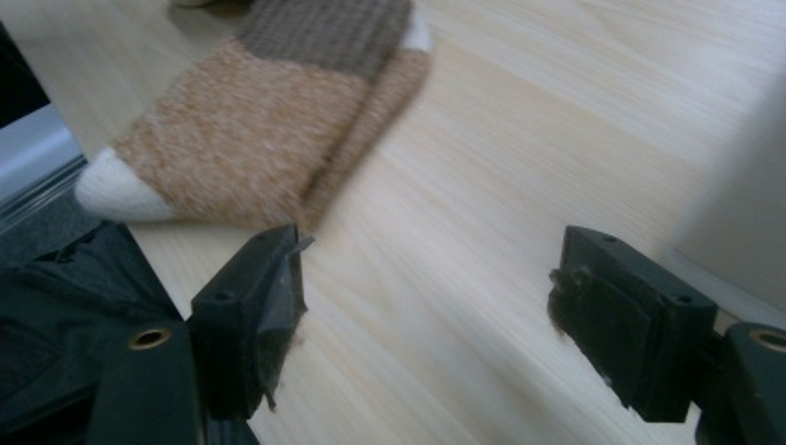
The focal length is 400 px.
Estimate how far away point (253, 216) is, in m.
0.161
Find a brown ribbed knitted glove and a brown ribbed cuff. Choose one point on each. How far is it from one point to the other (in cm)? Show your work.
Brown ribbed knitted glove: at (225, 158), depth ≈ 16.9 cm
Brown ribbed cuff: at (334, 34), depth ≈ 20.0 cm
Difference across the image ≈ 7.9 cm
Depth difference = 20.0 - 16.9 = 3.1 cm
Straight-line distance = √(difference across the image² + depth difference²) = √(7.9² + 3.1²) = 8.5 cm
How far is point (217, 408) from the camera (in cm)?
6.9
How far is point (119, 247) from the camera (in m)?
0.312
